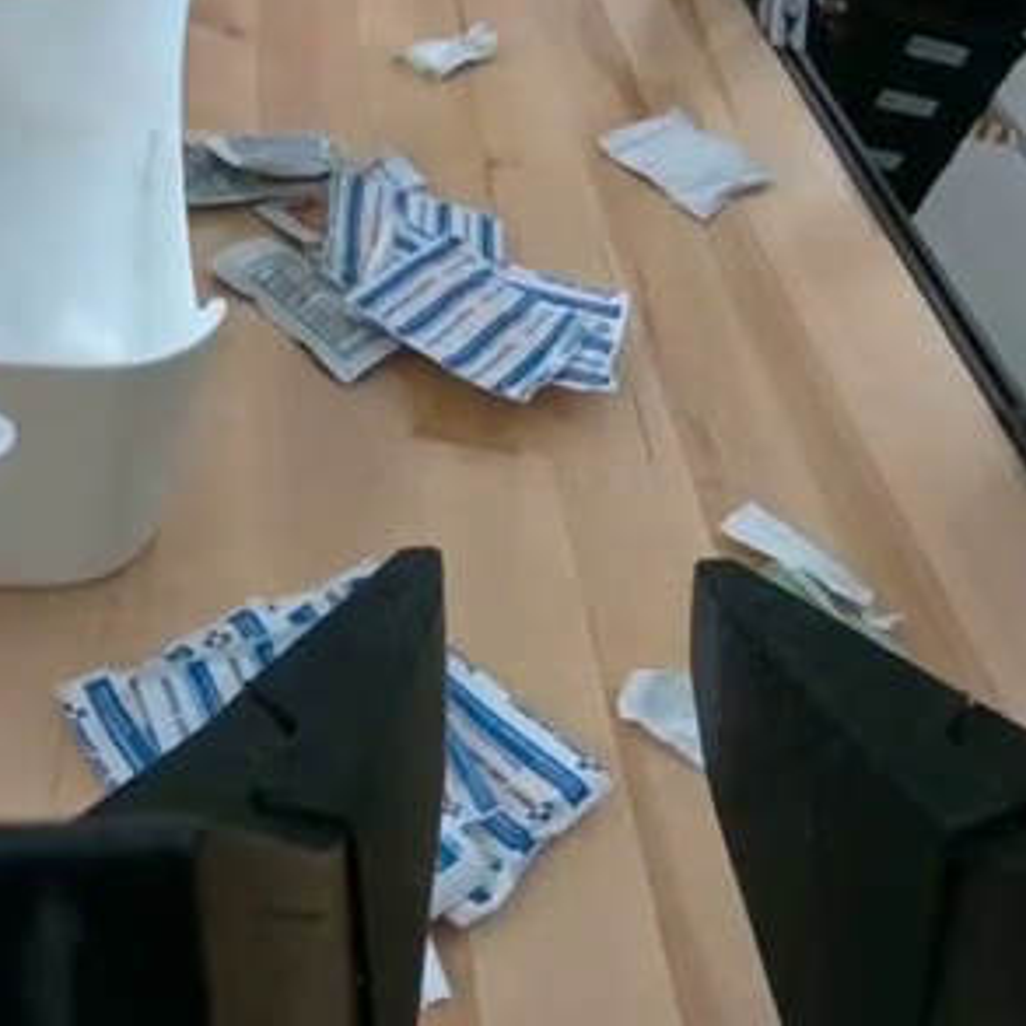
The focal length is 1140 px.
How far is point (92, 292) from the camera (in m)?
0.332
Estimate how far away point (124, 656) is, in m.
0.258
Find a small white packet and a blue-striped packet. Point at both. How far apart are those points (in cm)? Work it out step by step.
Small white packet: at (435, 57), depth ≈ 48.8 cm
Blue-striped packet: at (442, 302), depth ≈ 36.0 cm
Offset across the image ≈ 11.7 cm
Depth offset = 48.8 - 36.0 = 12.8 cm
Straight-line distance = √(offset across the image² + depth offset²) = √(11.7² + 12.8²) = 17.3 cm
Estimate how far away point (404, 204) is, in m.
0.393
